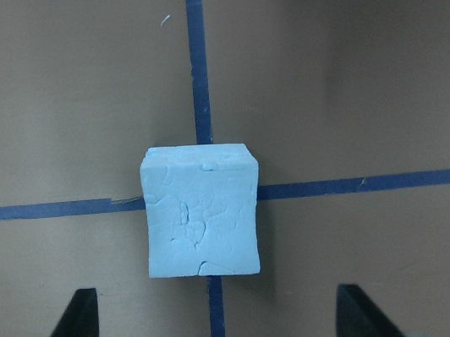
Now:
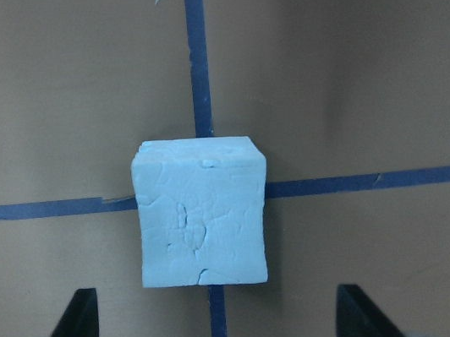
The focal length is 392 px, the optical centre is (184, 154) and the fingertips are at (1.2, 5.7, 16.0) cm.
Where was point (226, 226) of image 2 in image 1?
[223, 223]
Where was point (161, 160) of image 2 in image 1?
[166, 164]
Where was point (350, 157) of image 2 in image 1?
[337, 163]
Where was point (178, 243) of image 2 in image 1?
[181, 238]
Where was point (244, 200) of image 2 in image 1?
[239, 200]
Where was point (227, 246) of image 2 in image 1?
[224, 240]
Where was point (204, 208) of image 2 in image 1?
[204, 207]
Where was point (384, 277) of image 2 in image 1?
[371, 273]
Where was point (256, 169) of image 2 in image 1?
[250, 172]
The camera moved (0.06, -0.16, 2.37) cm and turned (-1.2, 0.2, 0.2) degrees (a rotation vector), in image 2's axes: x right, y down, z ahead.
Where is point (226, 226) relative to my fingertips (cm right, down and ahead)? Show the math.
Match in image 1: (223, 223)
Lens distortion: small
Corrected for the turn = (223, 223) rotated by (1.2, -0.2, -0.2) degrees = (222, 214)
Parallax in y = 214 − 226 = -12 px
Pixels from centre = 214 − 154 = 60 px
Depth = (focal length × move down − pixels from centre × move ahead) / parallax = (392 × (-0.16) − 60 × 2.37) / (-12) = (-62.72 − 142.2) / (-12) = -204.92 / (-12) = 17.1 cm
Right of the camera = (x − centre x) × depth / focal length = (226 − 184) × 17.1 / 392 = 1.8 cm
Down from the camera = (y − centre y) × depth / focal length = (226 − 154) × 17.1 / 392 = 3.1 cm
From the fingertips = (right, down, depth) − fingertips = (1.8, 3.1, 17.1) − (1.2, 5.7, 16.0) = (0.6, -2.6, 1.1) cm
If I closed now, would that point be between the fingertips? no
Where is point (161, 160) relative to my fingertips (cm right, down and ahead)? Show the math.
Match in image 1: (166, 164)
Lens distortion: small
Corrected for the turn = (166, 164) rotated by (1.2, -0.2, -0.2) degrees = (165, 156)
Parallax in x = 165 − 161 = 4 px, too small to triangulate
Estimated depth ≈ 17.2 cm
Right of the camera = (x − centre x) × depth / focal length = (161 − 184) × 17.2 / 392 = -1.0 cm
Down from the camera = (y − centre y) × depth / focal length = (160 − 154) × 17.2 / 392 = 0.3 cm
From the fingertips = (right, down, depth) − fingertips = (-1.0, 0.3, 17.2) − (1.2, 5.7, 16.0) = (-2.2, -5.4, 1.2) cm
If I closed now, would that point be between the fingertips? no
